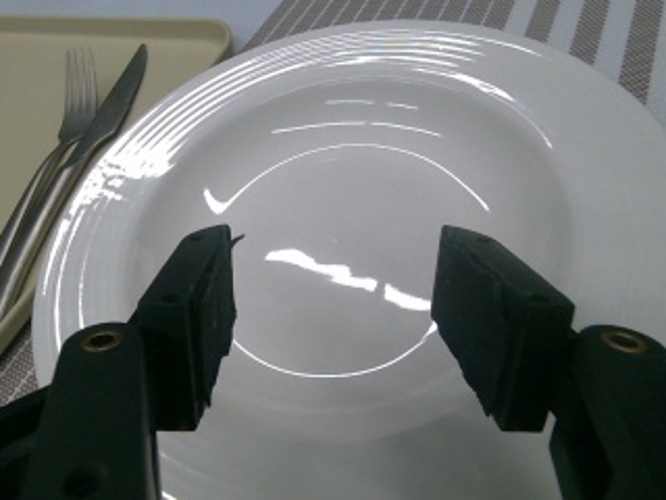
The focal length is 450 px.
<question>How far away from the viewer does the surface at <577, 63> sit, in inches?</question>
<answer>It's roughly 6.6 inches from the lens.</answer>
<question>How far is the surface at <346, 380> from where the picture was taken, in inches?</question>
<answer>Roughly 5.8 inches.</answer>
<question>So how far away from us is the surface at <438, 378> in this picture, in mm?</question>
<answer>Close to 138 millimeters.</answer>
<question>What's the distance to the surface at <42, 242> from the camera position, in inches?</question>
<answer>Approximately 8.4 inches.</answer>
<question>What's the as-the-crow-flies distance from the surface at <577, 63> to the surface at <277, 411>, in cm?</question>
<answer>Straight line: 15.9 centimeters.</answer>
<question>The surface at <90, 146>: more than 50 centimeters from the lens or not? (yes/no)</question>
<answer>no</answer>
